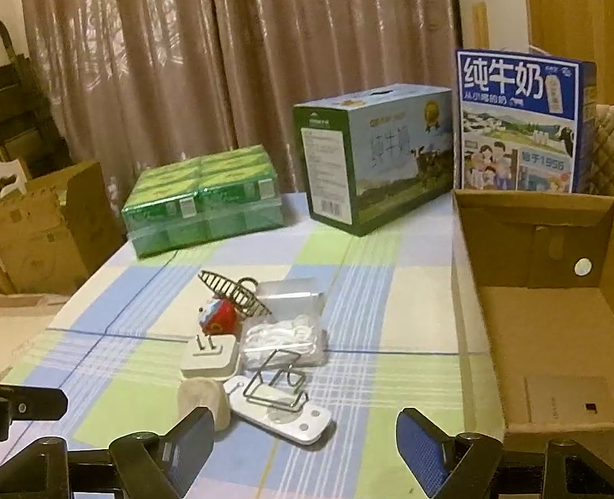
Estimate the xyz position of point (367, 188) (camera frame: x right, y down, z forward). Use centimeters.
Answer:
(9.0, -9.3, 62.9)

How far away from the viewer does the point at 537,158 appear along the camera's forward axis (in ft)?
1.918

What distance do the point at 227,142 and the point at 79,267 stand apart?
0.765 metres

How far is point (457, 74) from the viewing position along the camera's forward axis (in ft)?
2.088

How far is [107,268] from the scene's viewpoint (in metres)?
0.681

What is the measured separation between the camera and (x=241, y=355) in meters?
0.422

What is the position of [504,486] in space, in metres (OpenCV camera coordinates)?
(0.042, 0.048, 0.071)

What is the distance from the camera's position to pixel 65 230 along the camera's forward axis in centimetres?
115.0

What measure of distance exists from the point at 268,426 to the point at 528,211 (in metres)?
0.358

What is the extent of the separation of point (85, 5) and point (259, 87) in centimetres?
90.8

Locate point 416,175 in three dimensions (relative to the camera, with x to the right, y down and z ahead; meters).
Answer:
(0.182, -0.128, 0.694)

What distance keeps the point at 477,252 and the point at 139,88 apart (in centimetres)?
160.9

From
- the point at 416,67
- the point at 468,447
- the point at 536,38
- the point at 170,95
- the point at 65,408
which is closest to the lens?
the point at 468,447

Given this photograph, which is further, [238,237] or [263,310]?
[238,237]

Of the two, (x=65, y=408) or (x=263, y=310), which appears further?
(x=263, y=310)

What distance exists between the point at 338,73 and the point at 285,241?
3.284ft

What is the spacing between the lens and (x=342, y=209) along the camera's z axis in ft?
2.146

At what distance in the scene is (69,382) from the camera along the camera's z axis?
43.4 centimetres

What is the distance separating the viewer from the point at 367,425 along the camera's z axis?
338mm

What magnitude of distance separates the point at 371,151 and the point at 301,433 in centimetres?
42.6

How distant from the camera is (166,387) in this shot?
1.352 ft

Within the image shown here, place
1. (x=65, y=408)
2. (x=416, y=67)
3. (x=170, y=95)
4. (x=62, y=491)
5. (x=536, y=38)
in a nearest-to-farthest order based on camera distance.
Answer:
(x=62, y=491)
(x=65, y=408)
(x=536, y=38)
(x=416, y=67)
(x=170, y=95)

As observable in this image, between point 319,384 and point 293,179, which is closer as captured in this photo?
point 319,384
